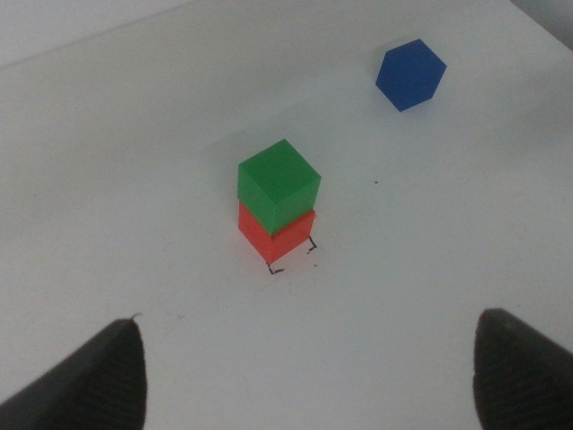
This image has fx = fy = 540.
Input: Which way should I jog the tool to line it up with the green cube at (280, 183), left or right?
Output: left
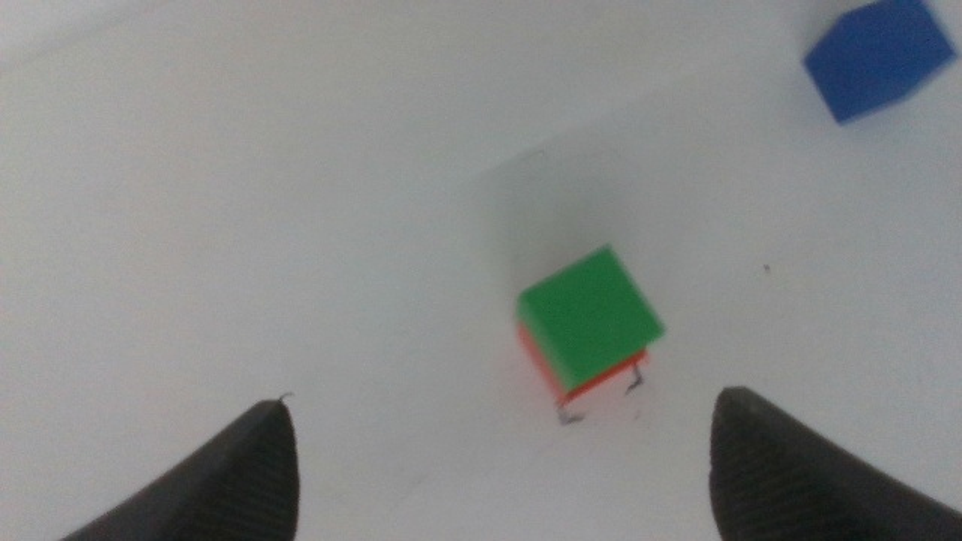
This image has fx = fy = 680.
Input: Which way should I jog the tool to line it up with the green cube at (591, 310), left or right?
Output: right
